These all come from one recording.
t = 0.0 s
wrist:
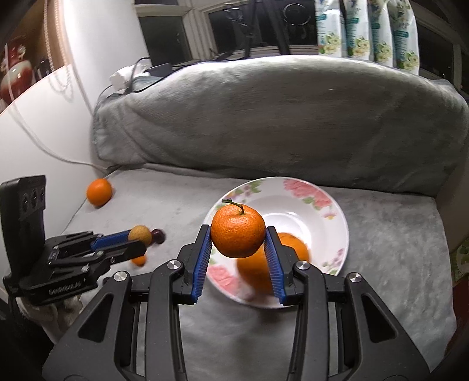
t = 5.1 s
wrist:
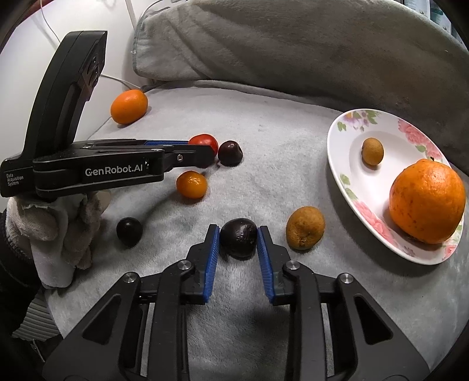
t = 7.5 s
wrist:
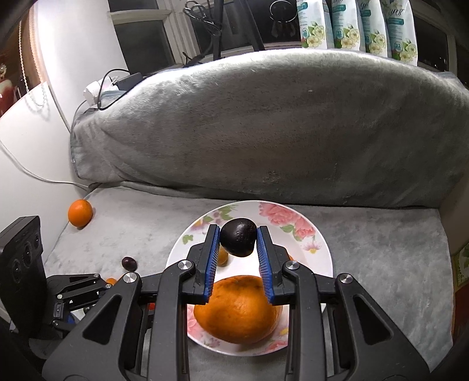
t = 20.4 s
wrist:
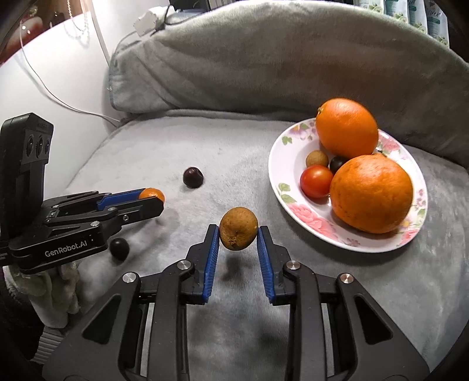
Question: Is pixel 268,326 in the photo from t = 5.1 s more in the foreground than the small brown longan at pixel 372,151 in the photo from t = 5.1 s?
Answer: yes

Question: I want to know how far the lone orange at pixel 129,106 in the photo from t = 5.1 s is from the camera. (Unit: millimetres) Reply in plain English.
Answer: In camera coordinates, the lone orange at pixel 129,106 in the photo from t = 5.1 s has a depth of 256 mm.

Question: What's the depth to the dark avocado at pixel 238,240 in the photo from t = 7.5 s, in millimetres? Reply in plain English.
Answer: The dark avocado at pixel 238,240 in the photo from t = 7.5 s has a depth from the camera of 111 mm.

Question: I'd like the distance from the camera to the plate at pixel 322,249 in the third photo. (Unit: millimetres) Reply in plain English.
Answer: Along the camera's viewing axis, the plate at pixel 322,249 in the third photo is 161 mm out.

